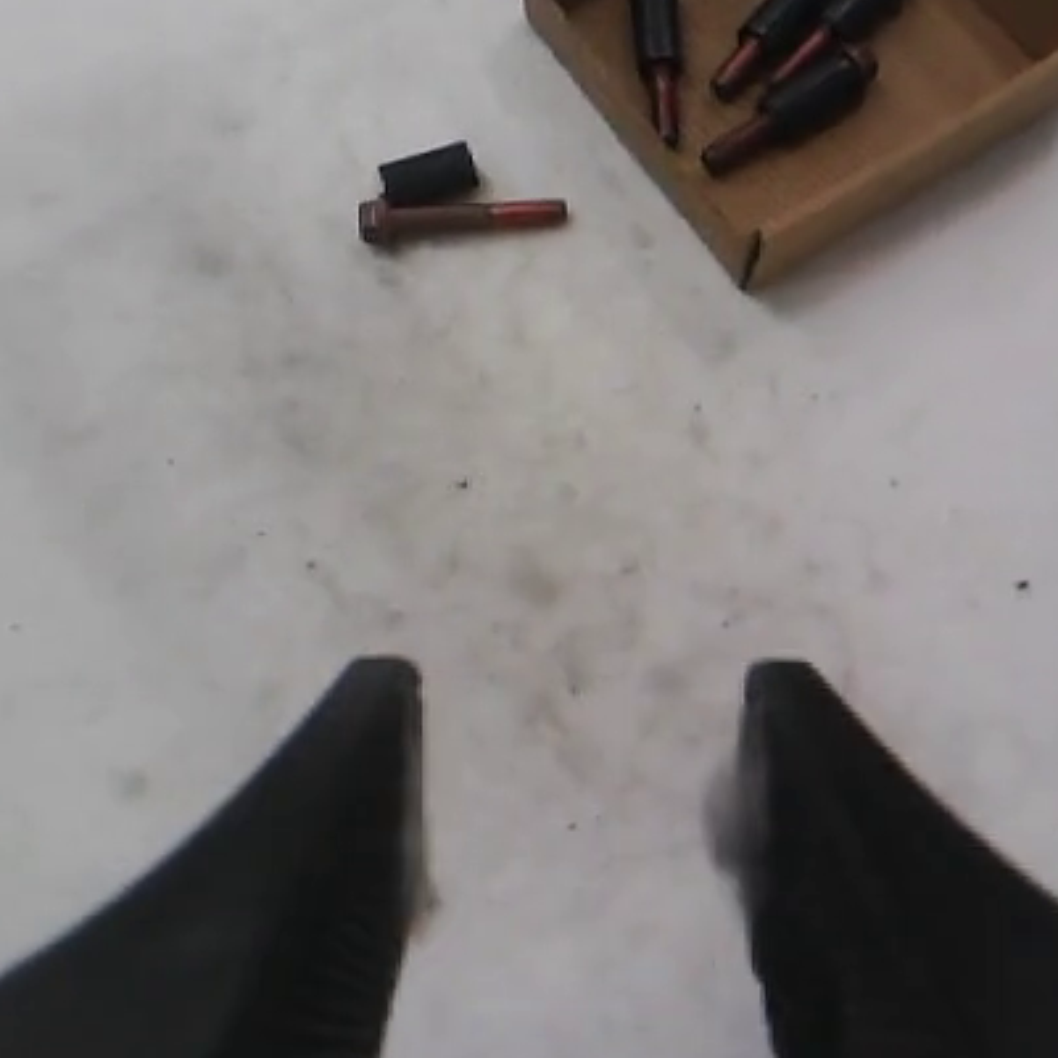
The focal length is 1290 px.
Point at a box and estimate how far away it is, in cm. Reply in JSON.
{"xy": [1001, 30], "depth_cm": 49.0}
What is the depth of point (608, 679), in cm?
40.0
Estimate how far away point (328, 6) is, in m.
0.51
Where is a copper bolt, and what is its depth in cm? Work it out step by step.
Position in the image: (386, 225)
Edge pixels: (360, 222), (563, 222)
Span in the image = 563 − 360 = 203 px
Real span ≈ 7.2 cm
Distance = focal length × real span ÷ span in the image = 1290 × 7.2 ÷ 203 = 45.8 cm
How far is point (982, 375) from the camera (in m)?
0.44
